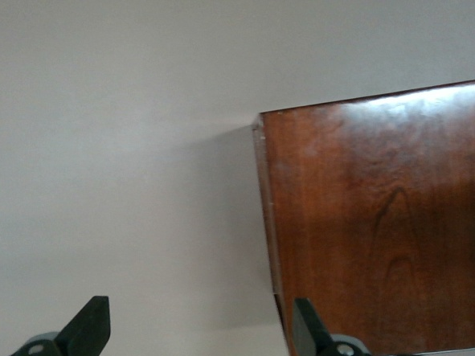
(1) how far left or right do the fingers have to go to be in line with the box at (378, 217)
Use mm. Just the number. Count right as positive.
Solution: 206
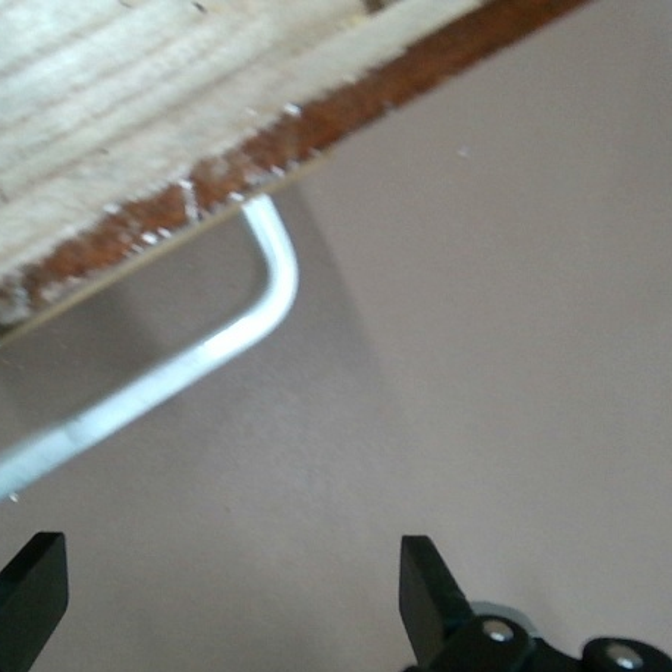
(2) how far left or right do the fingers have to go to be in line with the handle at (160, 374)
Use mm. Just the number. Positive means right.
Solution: -41
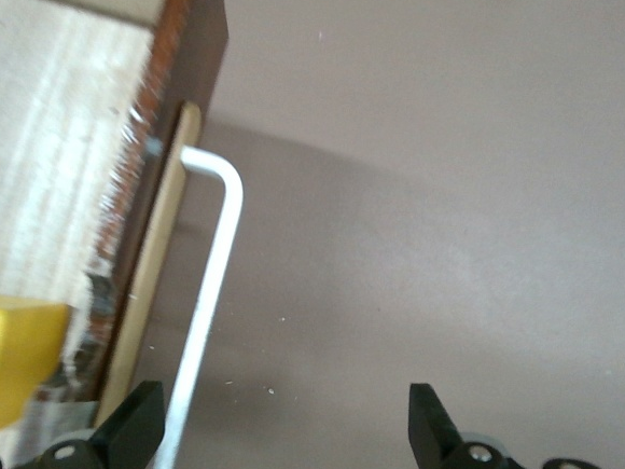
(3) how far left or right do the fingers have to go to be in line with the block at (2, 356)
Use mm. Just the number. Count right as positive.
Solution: -107
